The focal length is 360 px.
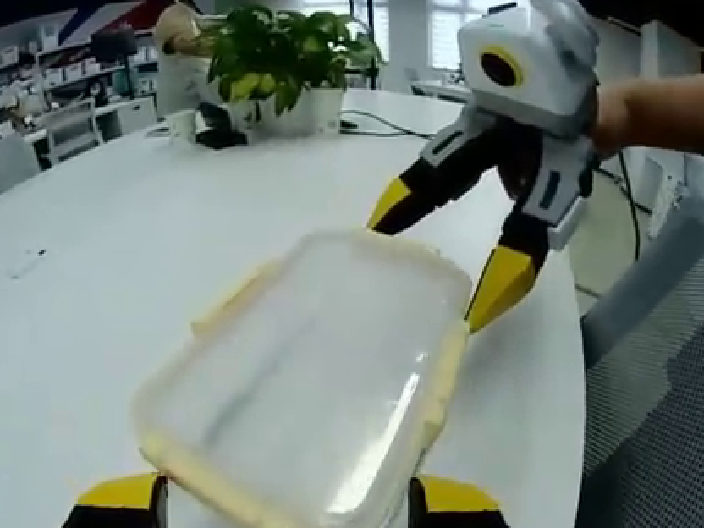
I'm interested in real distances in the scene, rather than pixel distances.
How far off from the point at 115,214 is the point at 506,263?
0.477 meters

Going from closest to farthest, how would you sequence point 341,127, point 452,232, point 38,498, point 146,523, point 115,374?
point 146,523, point 38,498, point 115,374, point 452,232, point 341,127

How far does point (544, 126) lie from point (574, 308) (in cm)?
20.6

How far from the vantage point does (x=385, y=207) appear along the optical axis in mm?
233

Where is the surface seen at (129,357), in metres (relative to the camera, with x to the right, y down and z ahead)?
(-0.157, 0.064, 0.213)

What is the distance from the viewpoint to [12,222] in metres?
0.422

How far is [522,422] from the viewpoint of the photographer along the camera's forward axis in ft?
0.647

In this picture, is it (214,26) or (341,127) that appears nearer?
(214,26)

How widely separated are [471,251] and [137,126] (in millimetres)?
3355

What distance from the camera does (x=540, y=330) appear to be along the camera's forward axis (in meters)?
0.273

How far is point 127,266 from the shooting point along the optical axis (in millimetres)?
309

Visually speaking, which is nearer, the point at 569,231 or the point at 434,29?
the point at 569,231

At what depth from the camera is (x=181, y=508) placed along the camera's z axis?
132 mm

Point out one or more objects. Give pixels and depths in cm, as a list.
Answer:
- tabletop (7, 352): 19.5 cm

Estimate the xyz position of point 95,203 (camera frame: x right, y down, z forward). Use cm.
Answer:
(-39.4, -11.0, 45.4)

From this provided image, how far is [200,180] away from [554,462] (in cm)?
55.5

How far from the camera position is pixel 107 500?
2.54 inches

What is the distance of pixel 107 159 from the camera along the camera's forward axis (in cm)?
68.5
